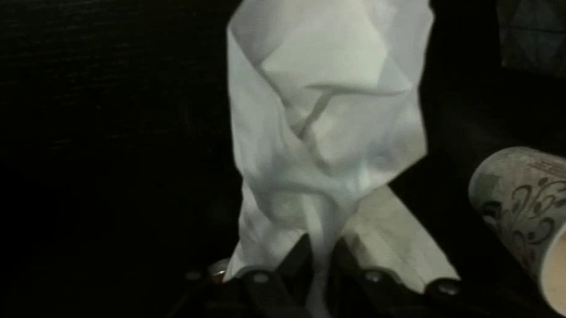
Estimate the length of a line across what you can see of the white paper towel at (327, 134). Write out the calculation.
True span ≈ 6.0 cm
Edge pixels: (233, 134), (423, 134)
Span in pixels = 423 − 233 = 190 px
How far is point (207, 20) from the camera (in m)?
0.295
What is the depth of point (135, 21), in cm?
29.5
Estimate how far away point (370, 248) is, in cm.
16.3
